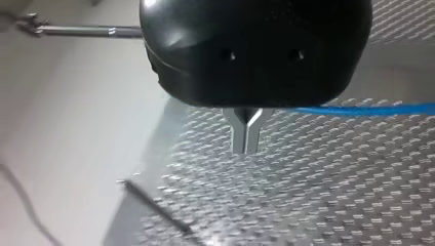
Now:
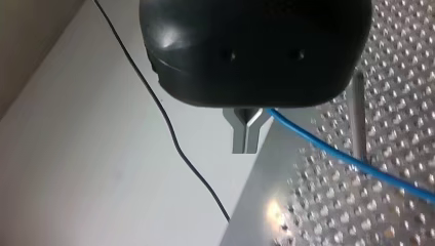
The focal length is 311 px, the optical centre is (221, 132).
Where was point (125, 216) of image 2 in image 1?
out of view
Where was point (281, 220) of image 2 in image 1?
out of view
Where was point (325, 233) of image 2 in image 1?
out of view
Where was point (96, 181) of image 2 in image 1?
out of view
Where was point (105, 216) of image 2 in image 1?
out of view
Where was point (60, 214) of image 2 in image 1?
out of view
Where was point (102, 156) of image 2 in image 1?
out of view
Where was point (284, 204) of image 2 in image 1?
out of view
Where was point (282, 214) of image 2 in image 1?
out of view
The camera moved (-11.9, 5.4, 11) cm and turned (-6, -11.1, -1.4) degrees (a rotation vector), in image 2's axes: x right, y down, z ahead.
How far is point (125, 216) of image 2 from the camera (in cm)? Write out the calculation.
Match in image 1: out of view, so can't triangulate
Depth by eye ≈ 74.0 cm
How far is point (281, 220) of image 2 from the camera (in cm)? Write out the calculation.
Match in image 1: out of view, so can't triangulate
Depth by eye ≈ 32.9 cm
